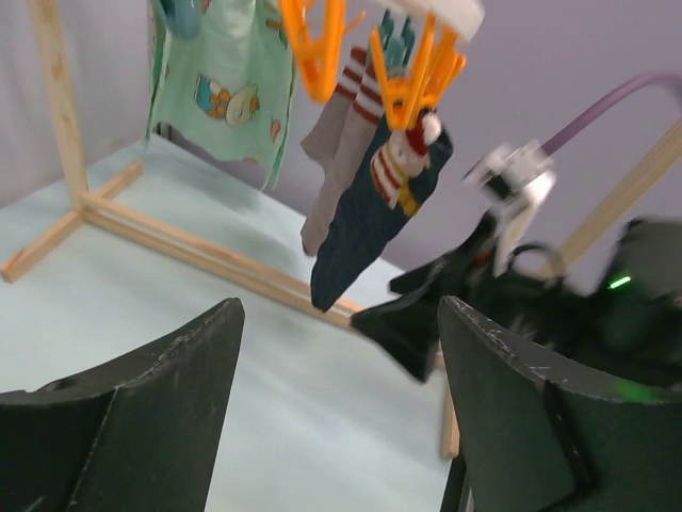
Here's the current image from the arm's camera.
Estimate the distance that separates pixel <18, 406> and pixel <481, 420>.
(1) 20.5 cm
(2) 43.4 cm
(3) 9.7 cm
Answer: 3
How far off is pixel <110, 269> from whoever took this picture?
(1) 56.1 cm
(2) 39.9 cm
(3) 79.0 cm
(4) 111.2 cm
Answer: 1
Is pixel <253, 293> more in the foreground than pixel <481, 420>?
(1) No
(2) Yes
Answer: 1
